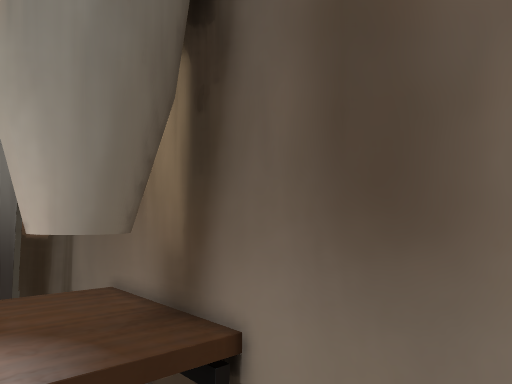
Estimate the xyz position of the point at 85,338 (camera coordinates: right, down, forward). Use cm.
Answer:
(-27.0, 23.2, 59.2)

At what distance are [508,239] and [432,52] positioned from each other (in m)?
0.218

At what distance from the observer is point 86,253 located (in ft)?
3.904

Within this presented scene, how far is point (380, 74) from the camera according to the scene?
0.470m

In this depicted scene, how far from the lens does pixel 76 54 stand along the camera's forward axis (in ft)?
1.660

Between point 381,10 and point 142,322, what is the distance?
631mm

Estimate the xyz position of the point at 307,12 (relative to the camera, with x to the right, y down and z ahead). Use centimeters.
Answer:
(7.8, -27.1, 56.5)

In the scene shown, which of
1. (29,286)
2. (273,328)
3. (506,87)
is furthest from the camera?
(29,286)

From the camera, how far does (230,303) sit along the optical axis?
25.94 inches

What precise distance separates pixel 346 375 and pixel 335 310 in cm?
8.1

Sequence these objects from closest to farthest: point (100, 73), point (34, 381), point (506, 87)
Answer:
1. point (506, 87)
2. point (34, 381)
3. point (100, 73)

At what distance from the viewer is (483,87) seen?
0.384 metres

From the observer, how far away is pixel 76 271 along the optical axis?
1249 millimetres

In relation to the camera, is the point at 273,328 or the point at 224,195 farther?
the point at 224,195

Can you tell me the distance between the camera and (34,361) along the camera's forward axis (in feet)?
1.628

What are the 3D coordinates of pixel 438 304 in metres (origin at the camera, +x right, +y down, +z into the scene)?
(0.197, 0.122, 0.405)

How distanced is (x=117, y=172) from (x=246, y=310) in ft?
1.003

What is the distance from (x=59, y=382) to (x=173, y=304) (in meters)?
0.361

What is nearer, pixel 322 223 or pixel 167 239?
pixel 322 223

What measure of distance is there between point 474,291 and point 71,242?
126.6cm

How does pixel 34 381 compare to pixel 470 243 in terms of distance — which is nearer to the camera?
pixel 470 243

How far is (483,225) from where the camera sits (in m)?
0.377

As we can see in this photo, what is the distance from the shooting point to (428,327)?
411 millimetres
